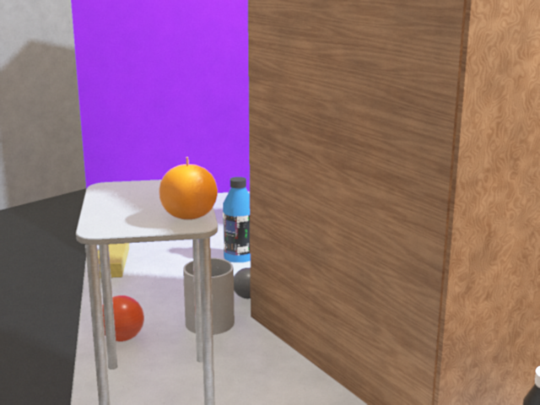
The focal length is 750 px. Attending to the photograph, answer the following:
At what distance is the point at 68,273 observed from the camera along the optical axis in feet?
11.354

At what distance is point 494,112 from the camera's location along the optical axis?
759 mm

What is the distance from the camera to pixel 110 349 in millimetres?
1018

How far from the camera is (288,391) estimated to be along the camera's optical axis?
978mm

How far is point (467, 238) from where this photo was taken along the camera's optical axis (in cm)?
78.9

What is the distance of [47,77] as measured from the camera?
4325 millimetres

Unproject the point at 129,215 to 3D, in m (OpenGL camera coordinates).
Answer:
(-0.158, -0.015, -0.849)

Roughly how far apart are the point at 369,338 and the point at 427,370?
0.100m

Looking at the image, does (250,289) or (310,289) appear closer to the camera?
(310,289)

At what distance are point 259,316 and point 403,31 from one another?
535mm

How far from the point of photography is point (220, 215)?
161.6 centimetres

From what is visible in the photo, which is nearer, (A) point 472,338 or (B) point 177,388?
(A) point 472,338

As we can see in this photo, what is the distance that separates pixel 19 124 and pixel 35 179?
13.47 inches

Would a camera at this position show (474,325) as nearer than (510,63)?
No

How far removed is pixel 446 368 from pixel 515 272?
13.4cm

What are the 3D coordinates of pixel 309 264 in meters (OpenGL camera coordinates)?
(0.052, -0.083, -1.006)

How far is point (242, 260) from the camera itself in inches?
54.04
